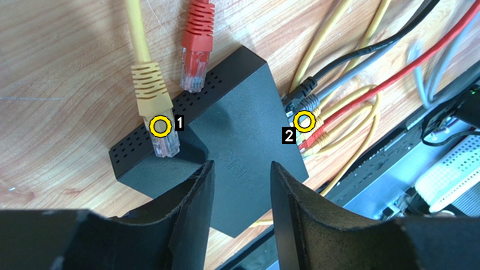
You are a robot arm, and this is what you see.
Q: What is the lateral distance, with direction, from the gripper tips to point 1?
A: left: 37 mm
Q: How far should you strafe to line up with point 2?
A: right: 50 mm
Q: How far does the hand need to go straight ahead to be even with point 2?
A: 56 mm
